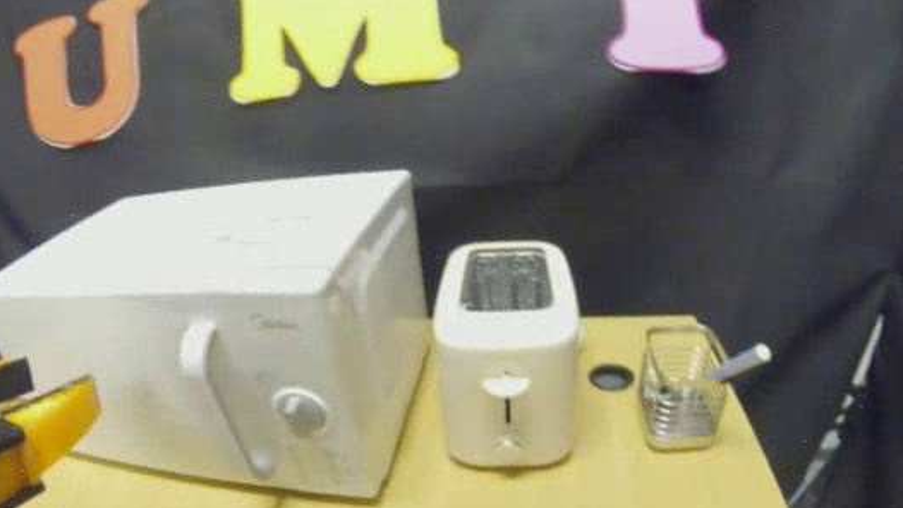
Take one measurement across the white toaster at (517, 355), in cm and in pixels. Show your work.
Actual size ≈ 12.1 cm
Endpoints: (435, 355), (577, 355)
Apparent size = 577 − 435 = 142 px
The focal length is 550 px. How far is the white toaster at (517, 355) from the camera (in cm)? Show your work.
Distance from the camera = focal length × actual size ÷ apparent size = 550 × 12.1 ÷ 142 = 46.9 cm
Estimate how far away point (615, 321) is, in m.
0.77
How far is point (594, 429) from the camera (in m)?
0.56
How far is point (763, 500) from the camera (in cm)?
43.4
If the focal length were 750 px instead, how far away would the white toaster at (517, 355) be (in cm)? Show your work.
Distance from the camera = focal length × actual size ÷ apparent size = 750 × 12.1 ÷ 142 = 63.9 cm
